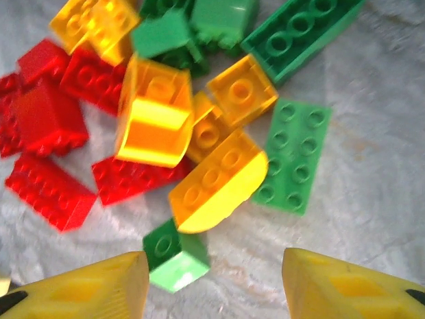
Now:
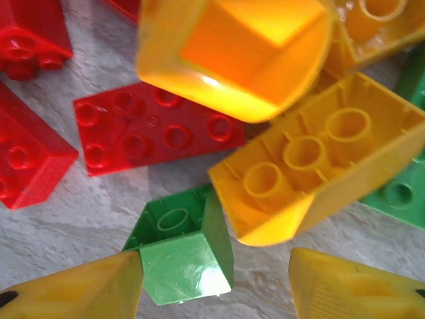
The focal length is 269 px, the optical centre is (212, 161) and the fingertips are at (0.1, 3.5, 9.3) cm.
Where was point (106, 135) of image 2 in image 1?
[110, 182]
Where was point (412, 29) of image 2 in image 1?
[265, 100]
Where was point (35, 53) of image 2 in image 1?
[69, 140]
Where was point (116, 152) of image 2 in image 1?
[117, 191]
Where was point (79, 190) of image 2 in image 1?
[99, 217]
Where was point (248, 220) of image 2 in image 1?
[183, 218]
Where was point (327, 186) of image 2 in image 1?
[218, 192]
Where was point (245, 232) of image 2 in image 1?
[181, 223]
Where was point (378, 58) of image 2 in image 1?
[248, 118]
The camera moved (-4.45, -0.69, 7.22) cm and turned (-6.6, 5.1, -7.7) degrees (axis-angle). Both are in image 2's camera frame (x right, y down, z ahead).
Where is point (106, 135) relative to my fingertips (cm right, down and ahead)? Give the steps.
Same point in image 1: (110, 182)
Lens distortion: small
Corrected for the turn = (110, 182) rotated by (6.6, -5.1, 7.7) degrees = (82, 135)
Shift in x = 82 - 106 = -24 px
Pixels from centre = 82 - 212 = -130 px
Depth = (focal length · move right - pixels from centre · move ahead) / shift = (269 · (-4.45) - (-130) · 7.22) / (-24) = (-1197.05 - (-938.6)) / (-24) = -258.45 / (-24) = 10.8 cm
Right of the camera = (x - centre x) · depth / focal length = (106 - 212) · 10.8 / 269 = -4.3 cm
Down from the camera = (y - centre y) · depth / focal length = (135 - 161) · 10.8 / 269 = -1.0 cm
From the fingertips = (right, down, depth) - fingertips = (-4.3, -1.0, 10.8) - (0.1, 3.5, 9.3) = (-4.4, -4.5, 1.5) cm
Between the fingers? no
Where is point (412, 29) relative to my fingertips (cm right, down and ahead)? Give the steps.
Same point in image 1: (265, 100)
Lens distortion: small
Corrected for the turn = (265, 100) rotated by (6.6, -5.1, 7.7) degrees = (252, 74)
Shift in x = 252 - 412 = -160 px
Pixels from centre = 252 - 212 = 40 px
Depth = (focal length · move right - pixels from centre · move ahead) / shift = (269 · (-4.45) - 40 · 7.22) / (-160) = (-1197.05 - 288.8) / (-160) = -1485.85 / (-160) = 9.3 cm
Right of the camera = (x - centre x) · depth / focal length = (412 - 212) · 9.3 / 269 = 6.9 cm
Down from the camera = (y - centre y) · depth / focal length = (29 - 161) · 9.3 / 269 = -4.6 cm
From the fingertips = (right, down, depth) - fingertips = (6.9, -4.6, 9.3) - (0.1, 3.5, 9.3) = (6.8, -8.1, 0.0) cm
Between the fingers? no
